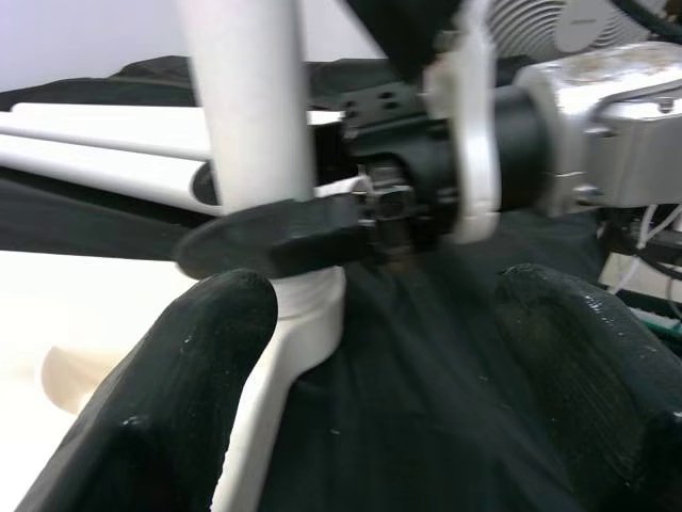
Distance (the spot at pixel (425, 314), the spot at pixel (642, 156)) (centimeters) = 9.8
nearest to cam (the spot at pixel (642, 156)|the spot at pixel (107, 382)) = spot at pixel (107, 382)
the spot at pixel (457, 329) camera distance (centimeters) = 18.4
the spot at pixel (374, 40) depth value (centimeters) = 12.8
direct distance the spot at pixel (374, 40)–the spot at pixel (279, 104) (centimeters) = 3.8
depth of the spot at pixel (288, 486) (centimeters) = 13.8
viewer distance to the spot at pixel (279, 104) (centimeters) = 14.7
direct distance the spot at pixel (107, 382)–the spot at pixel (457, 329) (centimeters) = 14.6
